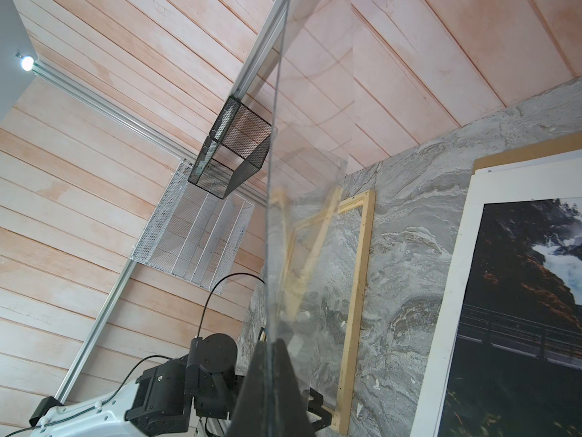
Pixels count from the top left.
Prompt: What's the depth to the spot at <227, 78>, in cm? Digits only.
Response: 56.0

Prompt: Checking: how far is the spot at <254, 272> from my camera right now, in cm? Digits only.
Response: 100.1

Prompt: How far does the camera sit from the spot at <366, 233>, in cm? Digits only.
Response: 54.8

